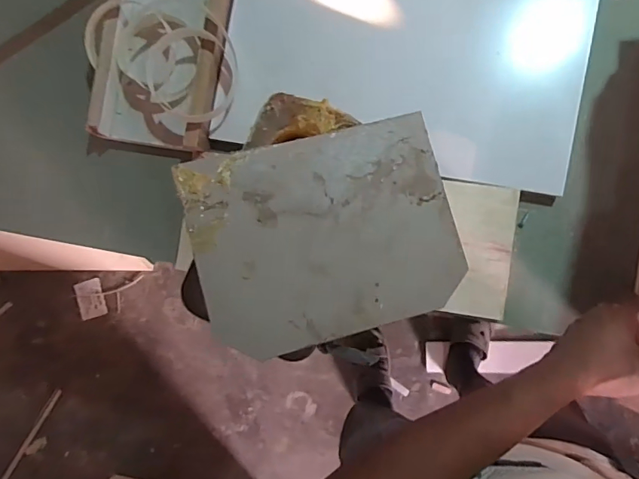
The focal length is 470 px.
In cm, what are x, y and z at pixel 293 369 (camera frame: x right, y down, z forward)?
(-8.0, 39.9, 143.6)

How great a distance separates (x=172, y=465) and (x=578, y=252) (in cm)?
140.3

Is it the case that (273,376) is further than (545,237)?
Yes

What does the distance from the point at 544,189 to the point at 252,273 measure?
390mm

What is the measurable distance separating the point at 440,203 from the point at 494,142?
27.9 centimetres

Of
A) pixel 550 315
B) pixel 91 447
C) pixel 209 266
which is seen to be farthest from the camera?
pixel 91 447

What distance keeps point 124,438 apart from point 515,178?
5.068 ft

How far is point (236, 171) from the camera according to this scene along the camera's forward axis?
291 millimetres

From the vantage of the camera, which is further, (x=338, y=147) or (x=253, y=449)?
(x=253, y=449)

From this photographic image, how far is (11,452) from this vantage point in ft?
5.615

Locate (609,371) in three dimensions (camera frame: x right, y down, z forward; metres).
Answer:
(0.243, 0.111, 0.390)

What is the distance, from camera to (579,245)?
53.5cm

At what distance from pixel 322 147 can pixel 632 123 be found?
42.3 cm

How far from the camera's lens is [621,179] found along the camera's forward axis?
526 mm

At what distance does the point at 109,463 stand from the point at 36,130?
1189 millimetres

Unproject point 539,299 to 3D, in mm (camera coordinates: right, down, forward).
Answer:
(251, 68, 533)

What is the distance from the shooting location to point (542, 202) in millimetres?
538

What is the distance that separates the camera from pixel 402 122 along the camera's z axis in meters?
0.308

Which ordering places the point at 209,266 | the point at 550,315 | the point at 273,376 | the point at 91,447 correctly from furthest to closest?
the point at 91,447, the point at 273,376, the point at 550,315, the point at 209,266

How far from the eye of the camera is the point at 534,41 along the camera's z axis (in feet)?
1.786

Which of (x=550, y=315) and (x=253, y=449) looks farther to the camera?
(x=253, y=449)

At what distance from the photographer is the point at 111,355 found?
1586 mm

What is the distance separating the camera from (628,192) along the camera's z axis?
0.526 meters
